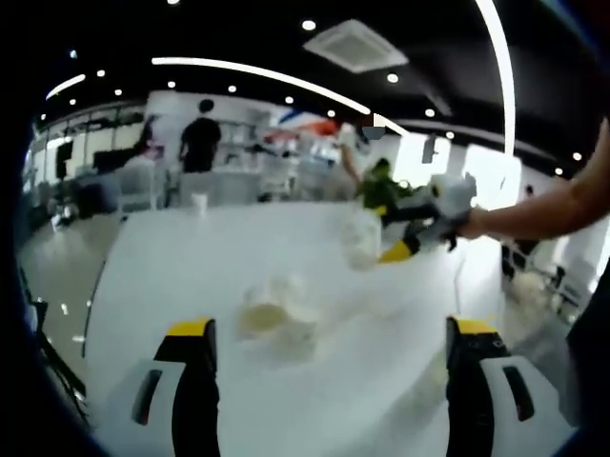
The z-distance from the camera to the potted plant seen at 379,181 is 0.80 metres.
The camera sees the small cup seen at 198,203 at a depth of 0.73 metres.
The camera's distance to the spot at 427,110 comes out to 3.19 metres.
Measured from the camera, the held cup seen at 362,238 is 0.33 metres away.
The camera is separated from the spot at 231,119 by 3.95 metres.
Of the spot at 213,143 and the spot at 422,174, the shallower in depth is the spot at 213,143.
